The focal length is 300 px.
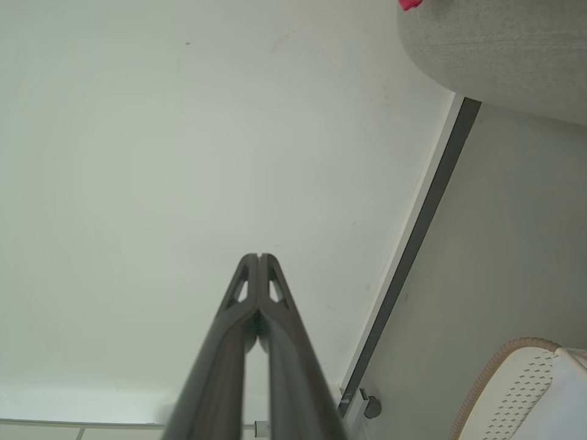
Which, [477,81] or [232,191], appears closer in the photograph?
[477,81]

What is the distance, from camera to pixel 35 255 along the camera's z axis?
2.152ft

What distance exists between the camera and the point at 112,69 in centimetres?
52.8

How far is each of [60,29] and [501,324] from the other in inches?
37.43

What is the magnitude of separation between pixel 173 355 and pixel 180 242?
0.434 metres

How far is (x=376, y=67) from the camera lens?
23.95 inches

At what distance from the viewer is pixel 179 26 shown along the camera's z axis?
1.704 feet

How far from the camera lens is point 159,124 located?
1.917 ft

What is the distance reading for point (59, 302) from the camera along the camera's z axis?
0.730 m

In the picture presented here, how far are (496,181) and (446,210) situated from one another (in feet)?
0.472

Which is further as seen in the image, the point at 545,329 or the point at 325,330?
the point at 325,330

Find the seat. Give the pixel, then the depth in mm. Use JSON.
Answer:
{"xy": [532, 55], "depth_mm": 216}

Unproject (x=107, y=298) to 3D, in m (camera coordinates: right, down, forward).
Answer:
(-0.509, 0.212, 0.750)

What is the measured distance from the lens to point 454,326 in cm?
68.8

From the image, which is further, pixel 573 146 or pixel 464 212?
pixel 464 212

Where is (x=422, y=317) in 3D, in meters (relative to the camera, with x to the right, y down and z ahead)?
(0.331, 0.253, 0.792)

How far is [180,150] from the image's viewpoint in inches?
24.18

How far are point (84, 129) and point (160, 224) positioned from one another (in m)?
0.245
